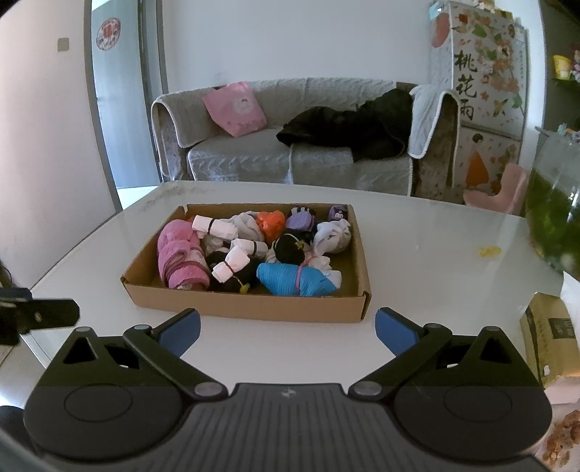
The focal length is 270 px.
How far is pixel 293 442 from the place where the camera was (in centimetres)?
4.0

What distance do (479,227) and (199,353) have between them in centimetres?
54.3

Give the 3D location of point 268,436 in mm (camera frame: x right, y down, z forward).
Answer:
(-4, 35, 41)

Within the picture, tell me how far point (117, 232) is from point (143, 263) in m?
0.22

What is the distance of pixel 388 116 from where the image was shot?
3.671 ft

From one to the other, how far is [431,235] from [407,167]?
0.79 metres

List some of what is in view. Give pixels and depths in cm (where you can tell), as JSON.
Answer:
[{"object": "brown carton", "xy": [551, 337]}, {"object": "grey sofa", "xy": [290, 153], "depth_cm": 123.9}, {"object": "shallow cardboard box", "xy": [250, 309], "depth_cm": 27.8}, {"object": "white table", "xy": [428, 254], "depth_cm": 38.5}, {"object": "glass fish tank", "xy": [554, 217]}]

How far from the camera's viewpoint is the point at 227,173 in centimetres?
134.3

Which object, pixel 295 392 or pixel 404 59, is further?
pixel 404 59

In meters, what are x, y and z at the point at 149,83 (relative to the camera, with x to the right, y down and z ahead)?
(-1.142, -1.342, 1.693)

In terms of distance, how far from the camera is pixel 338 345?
0.26m

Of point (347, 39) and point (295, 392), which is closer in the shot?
point (295, 392)

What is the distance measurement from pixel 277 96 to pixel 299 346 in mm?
1721

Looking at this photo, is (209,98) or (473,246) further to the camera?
(209,98)

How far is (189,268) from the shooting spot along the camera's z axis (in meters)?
0.29

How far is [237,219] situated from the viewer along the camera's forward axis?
374 millimetres

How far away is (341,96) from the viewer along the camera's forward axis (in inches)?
58.54

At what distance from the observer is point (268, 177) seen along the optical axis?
1.29 metres
